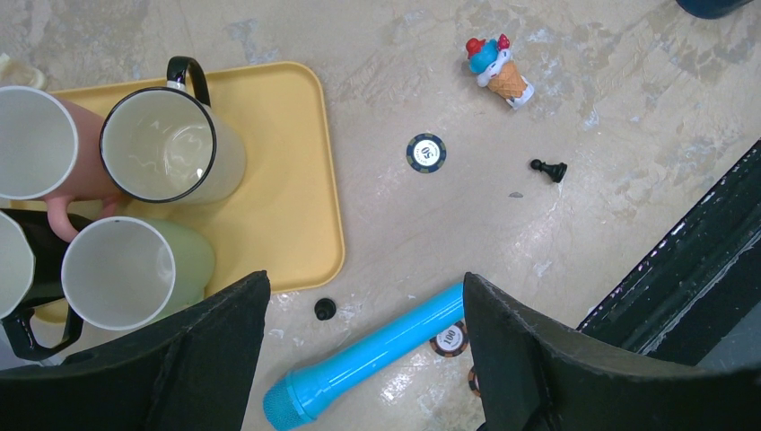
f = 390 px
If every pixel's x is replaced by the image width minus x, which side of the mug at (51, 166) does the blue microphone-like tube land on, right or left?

Left

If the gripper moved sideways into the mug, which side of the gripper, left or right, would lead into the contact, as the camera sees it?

Left

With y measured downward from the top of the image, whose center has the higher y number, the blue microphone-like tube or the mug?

The blue microphone-like tube

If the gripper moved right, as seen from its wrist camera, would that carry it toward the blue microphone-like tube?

No

